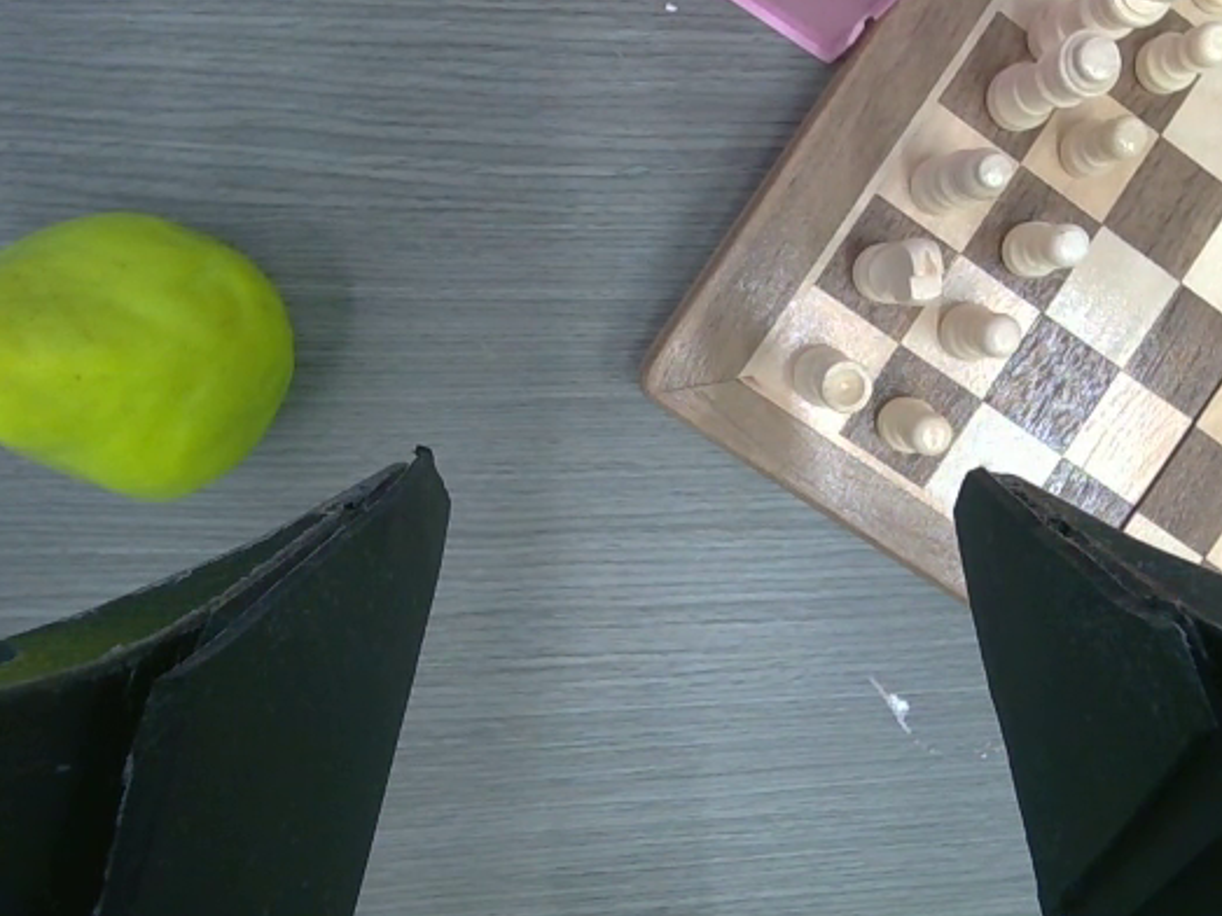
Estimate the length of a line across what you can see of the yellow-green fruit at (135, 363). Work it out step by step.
Real size ≈ 6.6 cm
Endpoints: (135, 216), (135, 496)
Apparent size = 496 - 216 = 280 px
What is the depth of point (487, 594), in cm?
27.6
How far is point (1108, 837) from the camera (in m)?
0.098
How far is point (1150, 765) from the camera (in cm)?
8.9
